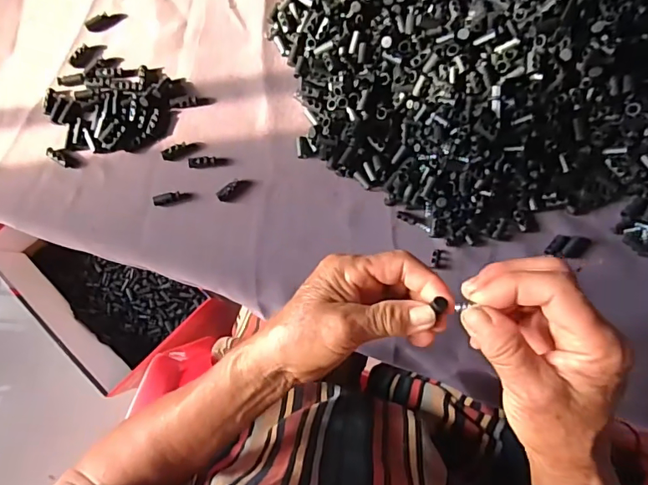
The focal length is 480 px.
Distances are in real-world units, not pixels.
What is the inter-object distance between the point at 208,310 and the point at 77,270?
297 mm

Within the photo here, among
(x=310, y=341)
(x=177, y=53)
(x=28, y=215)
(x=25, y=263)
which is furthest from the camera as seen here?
(x=25, y=263)

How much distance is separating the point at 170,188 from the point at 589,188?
0.354 metres

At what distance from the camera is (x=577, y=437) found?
0.266 meters

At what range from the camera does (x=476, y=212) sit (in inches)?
16.56

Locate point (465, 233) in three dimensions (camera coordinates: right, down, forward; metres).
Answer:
(0.114, -0.007, 0.423)

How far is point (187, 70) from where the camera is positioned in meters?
0.439

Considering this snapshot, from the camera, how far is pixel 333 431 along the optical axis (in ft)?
1.374

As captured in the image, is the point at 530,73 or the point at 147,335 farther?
the point at 147,335

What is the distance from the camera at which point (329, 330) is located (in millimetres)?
285

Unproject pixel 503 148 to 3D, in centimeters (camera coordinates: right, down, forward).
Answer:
(13.9, -7.4, 40.9)

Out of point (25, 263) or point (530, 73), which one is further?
point (25, 263)

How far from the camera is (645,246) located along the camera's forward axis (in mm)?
436

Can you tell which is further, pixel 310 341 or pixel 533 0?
pixel 533 0

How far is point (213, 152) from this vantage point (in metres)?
0.425

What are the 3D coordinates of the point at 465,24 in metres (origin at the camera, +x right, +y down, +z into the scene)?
(0.113, -0.180, 0.428)

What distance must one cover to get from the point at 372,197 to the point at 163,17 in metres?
0.259

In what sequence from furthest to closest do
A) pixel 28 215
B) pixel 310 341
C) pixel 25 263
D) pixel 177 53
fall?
pixel 25 263 > pixel 177 53 > pixel 28 215 > pixel 310 341

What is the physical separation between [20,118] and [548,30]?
461 mm

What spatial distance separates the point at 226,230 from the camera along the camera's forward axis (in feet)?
1.361

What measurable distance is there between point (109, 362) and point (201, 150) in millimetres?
561

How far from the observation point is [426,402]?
1.716 ft

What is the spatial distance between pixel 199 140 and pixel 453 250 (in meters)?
0.241
